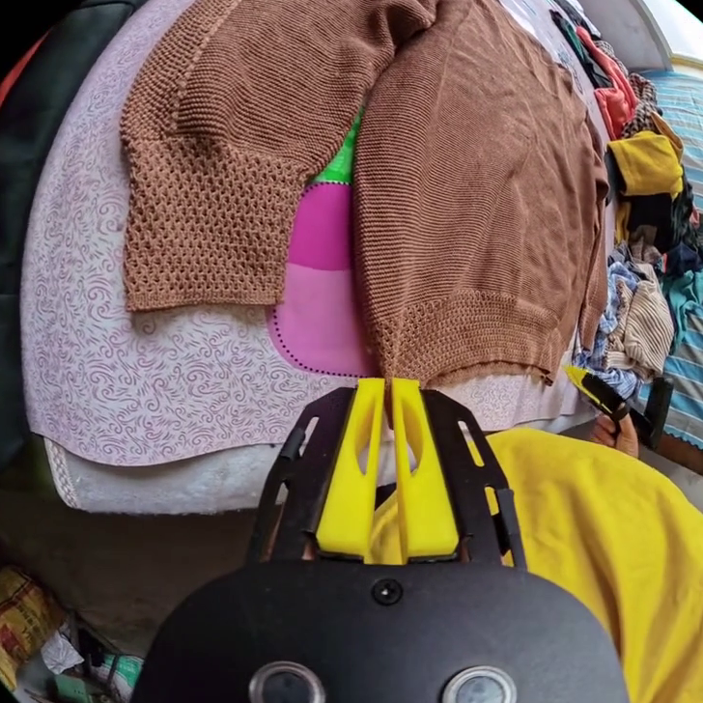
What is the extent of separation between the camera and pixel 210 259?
11.7cm

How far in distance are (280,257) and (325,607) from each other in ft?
0.471

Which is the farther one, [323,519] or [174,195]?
[174,195]

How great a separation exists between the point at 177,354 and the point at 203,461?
0.068 metres

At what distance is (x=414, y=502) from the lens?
66 mm

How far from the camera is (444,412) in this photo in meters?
0.097

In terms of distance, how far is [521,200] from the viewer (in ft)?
0.757

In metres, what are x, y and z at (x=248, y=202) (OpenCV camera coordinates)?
(-0.051, -0.074, 0.120)

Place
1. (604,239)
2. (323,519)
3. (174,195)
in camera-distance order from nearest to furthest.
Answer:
1. (323,519)
2. (174,195)
3. (604,239)

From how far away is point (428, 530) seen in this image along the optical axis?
0.190ft

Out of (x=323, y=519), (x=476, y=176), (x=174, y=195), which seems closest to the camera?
(x=323, y=519)

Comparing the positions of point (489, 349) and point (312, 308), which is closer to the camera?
point (312, 308)

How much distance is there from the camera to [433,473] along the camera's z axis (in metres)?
0.074

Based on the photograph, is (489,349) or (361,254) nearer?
(361,254)

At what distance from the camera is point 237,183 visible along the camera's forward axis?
0.373 ft

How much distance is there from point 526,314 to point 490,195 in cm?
13.4

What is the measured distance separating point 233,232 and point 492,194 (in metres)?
0.213

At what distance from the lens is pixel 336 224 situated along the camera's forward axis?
15.7 centimetres

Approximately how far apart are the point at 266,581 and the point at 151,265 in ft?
0.401

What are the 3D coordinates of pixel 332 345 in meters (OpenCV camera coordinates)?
(-0.012, -0.004, 0.172)

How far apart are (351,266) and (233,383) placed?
9.8 cm

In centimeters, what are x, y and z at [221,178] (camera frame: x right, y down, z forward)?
(-6.2, -8.3, 10.8)

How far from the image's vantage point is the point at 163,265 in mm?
102
